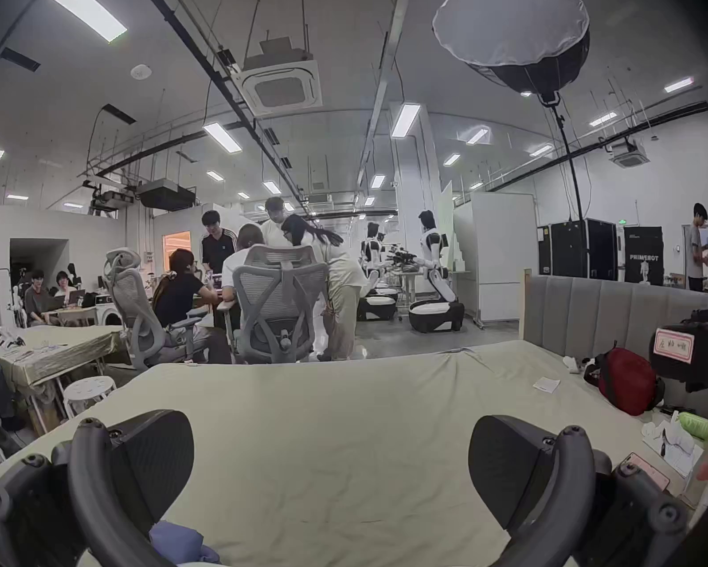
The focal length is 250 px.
> Depth to the spot at pixel [174, 297], please. [metres]
about 1.52 m
> How far is the spot at pixel [383, 333] from where the picture was taken? [metres]
about 3.22 m
> how far is the spot at pixel [229, 165] from the spot at pixel [176, 125] in real life
[metres]
about 2.72 m
> Which is more close to camera, the spot at pixel [409, 110] or the spot at pixel [229, 165]?
the spot at pixel [409, 110]
